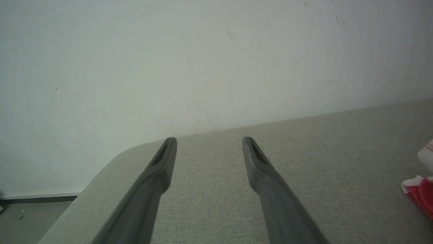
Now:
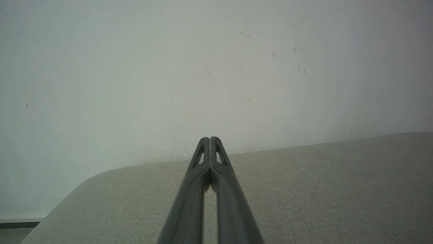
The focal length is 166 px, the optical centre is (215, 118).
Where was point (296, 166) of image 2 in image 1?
[335, 131]
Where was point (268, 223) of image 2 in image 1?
[308, 189]
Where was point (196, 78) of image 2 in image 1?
[216, 43]
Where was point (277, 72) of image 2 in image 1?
[310, 27]
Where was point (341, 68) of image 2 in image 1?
[388, 17]
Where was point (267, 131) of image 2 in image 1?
[297, 98]
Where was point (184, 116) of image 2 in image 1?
[206, 88]
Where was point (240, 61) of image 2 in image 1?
[265, 18]
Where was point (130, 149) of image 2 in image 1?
[155, 125]
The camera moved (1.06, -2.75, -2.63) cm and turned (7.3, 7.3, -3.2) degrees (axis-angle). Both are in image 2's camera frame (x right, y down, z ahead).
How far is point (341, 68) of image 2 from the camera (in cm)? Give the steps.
In image 1: (388, 17)
Lens distortion: too large to triangulate
Depth ≈ 51.2 cm
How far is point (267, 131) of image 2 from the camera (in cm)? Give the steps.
In image 1: (297, 98)
Lens distortion: small
With the camera's turn undone = (297, 98) rotated by (-7.3, -7.3, 3.2) degrees = (272, 124)
Disparity in y = 124 − 131 = -7 px, too small to triangulate
Depth ≈ 58.6 cm
